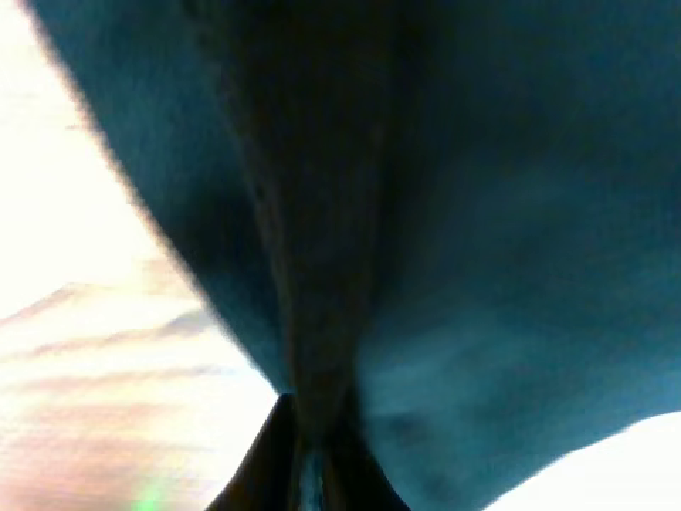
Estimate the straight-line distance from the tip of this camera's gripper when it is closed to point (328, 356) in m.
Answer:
0.015

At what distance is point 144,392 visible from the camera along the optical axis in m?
0.137

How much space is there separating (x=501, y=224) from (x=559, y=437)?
5.8 centimetres

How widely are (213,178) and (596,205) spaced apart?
0.246 feet

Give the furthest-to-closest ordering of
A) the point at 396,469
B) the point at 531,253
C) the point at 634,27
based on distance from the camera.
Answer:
the point at 396,469 > the point at 531,253 > the point at 634,27

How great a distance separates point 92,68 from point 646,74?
0.098m

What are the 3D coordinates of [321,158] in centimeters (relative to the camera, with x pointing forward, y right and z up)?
(9.0, -0.4, 1.9)

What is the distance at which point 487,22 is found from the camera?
75 millimetres

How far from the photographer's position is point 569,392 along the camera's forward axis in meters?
0.106

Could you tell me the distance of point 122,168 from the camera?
98 mm

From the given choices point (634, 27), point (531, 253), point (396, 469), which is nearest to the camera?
point (634, 27)

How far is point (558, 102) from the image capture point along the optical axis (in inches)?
3.11

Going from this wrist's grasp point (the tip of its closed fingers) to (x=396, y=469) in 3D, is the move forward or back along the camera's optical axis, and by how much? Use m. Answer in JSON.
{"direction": "forward", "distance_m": 0.027}

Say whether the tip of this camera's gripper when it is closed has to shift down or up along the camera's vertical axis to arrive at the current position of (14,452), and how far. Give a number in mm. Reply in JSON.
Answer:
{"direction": "down", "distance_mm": 40}

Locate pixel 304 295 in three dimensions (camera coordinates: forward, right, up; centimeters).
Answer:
(9.9, -0.8, -0.9)

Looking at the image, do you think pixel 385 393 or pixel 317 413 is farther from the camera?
pixel 385 393

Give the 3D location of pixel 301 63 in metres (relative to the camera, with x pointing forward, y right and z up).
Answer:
(0.083, -0.007, 0.035)

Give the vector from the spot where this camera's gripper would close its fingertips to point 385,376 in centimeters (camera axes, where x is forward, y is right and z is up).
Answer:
(1.5, 1.7, 0.5)

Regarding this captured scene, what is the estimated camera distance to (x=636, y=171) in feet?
0.274

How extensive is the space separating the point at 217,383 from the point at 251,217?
59mm

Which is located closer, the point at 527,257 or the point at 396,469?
the point at 527,257

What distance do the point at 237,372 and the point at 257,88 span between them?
78mm

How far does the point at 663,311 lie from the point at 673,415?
0.033 m

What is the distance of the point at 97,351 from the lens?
0.131 metres

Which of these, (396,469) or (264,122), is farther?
(396,469)

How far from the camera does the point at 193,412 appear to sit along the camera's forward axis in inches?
5.48

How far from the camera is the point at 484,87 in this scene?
8.0 centimetres
